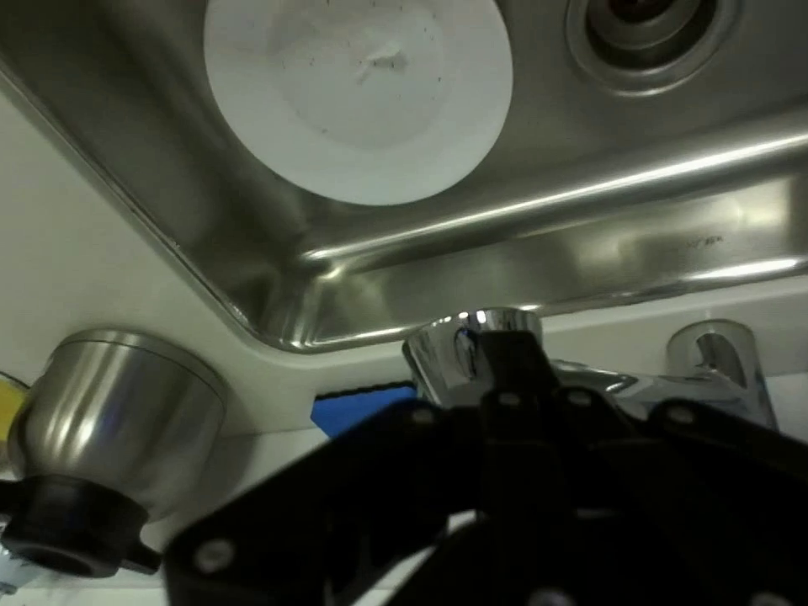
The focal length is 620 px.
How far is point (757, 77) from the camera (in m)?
0.440
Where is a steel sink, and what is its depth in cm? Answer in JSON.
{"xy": [140, 209], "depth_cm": 45.5}
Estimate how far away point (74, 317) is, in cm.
54.1
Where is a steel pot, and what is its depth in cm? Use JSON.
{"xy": [113, 413], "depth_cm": 51.0}
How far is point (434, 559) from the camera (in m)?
0.088
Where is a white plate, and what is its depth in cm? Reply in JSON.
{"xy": [363, 84], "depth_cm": 47.9}
